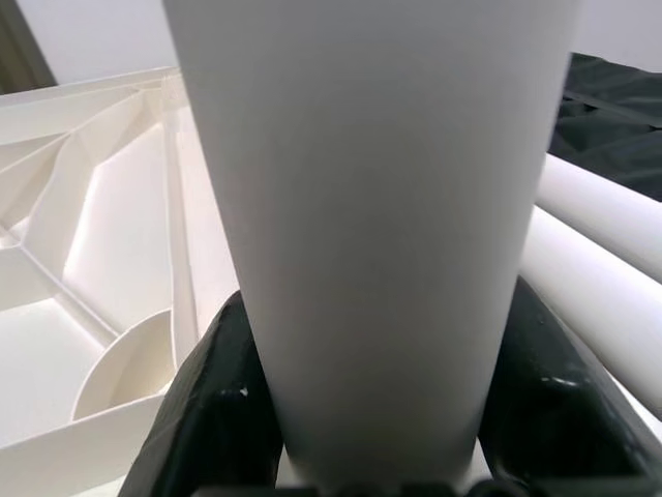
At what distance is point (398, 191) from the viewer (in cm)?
4.7

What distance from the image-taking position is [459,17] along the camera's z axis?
1.53 inches

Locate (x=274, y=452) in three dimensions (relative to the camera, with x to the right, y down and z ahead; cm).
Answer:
(-0.9, 3.3, 6.6)

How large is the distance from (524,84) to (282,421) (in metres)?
0.06

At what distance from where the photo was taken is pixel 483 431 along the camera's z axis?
0.06 metres

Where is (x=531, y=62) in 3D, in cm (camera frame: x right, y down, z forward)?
(2.1, -1.9, 4.3)

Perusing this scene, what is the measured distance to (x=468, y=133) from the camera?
0.146ft

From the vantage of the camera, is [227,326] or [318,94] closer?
[318,94]

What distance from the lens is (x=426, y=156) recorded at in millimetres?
45

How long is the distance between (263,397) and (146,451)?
17 millimetres

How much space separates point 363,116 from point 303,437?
0.05 meters

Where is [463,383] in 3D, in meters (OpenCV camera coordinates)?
(0.018, 0.019, 0.056)

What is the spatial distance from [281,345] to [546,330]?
3.8cm

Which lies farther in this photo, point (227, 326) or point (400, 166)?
point (227, 326)

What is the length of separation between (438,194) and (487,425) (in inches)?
1.51

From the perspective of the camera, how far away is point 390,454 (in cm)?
6.2

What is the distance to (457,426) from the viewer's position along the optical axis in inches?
2.37

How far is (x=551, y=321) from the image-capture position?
63 mm

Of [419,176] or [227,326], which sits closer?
[419,176]

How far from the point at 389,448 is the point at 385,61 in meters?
0.05

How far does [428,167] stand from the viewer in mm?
46
